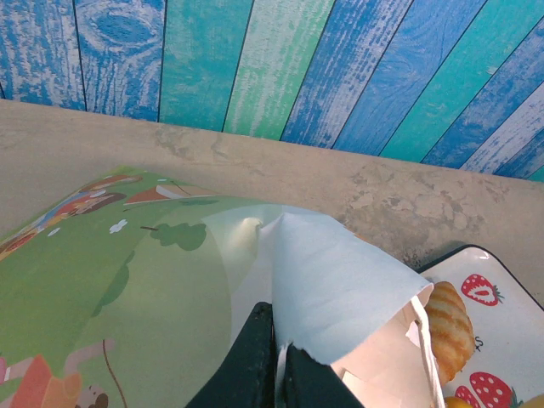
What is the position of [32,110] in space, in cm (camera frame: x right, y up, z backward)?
(-30.3, 11.9, -41.2)

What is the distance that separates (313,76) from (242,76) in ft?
0.325

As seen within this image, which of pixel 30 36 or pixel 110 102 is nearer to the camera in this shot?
pixel 30 36

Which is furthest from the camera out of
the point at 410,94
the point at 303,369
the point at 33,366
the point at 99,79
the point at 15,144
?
the point at 410,94

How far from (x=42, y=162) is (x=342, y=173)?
15.64 inches

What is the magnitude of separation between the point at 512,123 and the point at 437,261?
13.18 inches

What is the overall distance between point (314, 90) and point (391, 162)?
7.87 inches

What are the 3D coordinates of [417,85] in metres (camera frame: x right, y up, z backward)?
(0.219, 0.180, -0.499)

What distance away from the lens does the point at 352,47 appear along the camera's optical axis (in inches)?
17.34

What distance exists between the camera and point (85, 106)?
1.487ft

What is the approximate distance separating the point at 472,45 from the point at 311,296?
0.524 metres

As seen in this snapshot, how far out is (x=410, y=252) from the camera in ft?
1.504

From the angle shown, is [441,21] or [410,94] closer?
[441,21]

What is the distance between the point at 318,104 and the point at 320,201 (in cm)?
15.1

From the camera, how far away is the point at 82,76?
1.384ft

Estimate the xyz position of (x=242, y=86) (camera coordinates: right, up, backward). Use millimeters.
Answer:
(-43, 165, -464)

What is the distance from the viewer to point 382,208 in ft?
1.634

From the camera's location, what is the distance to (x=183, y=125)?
49.7 cm

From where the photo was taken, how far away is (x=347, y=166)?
1.758ft

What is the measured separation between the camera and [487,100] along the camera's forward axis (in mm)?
538

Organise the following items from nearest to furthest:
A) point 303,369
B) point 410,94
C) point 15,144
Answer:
point 303,369
point 15,144
point 410,94

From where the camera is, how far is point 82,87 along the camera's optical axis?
432mm

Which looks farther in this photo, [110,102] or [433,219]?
[433,219]
